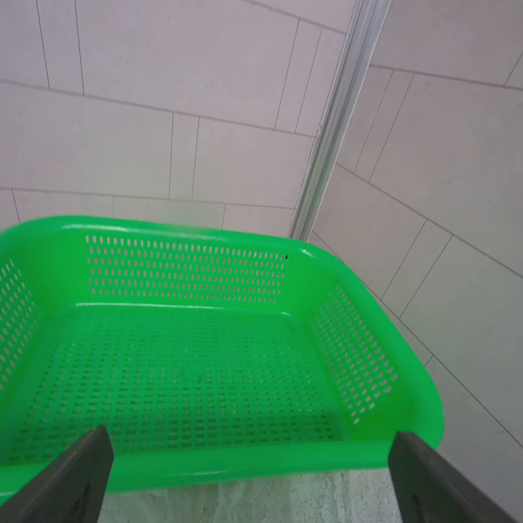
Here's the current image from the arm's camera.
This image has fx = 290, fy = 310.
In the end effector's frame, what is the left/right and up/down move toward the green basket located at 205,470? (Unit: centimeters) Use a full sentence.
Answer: Aligning the claw with the green basket located at 205,470 in gripper coordinates takes 2.5 centimeters left and 7.6 centimeters down.
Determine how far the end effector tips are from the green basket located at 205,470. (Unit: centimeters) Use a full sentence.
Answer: The green basket located at 205,470 sits 8.9 centimeters from the gripper's fingertips.
